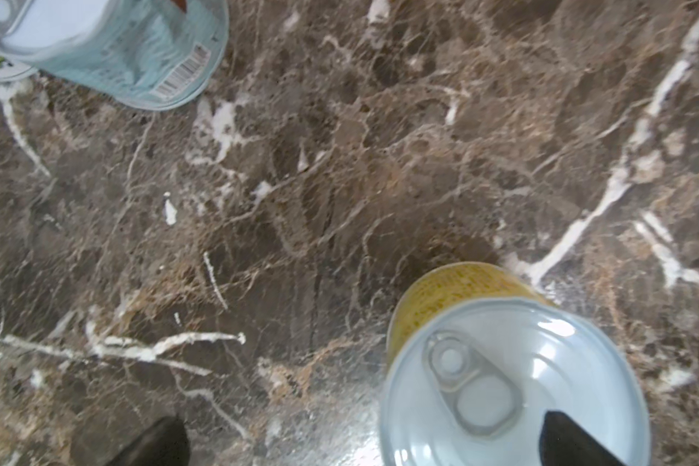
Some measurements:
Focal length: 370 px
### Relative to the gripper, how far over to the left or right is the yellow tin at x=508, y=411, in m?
0.043 m to the right.

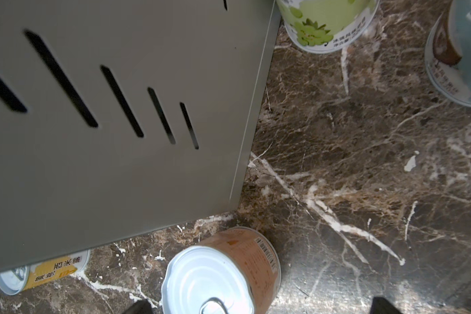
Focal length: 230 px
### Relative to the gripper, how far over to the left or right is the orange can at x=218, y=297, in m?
0.027 m to the left.

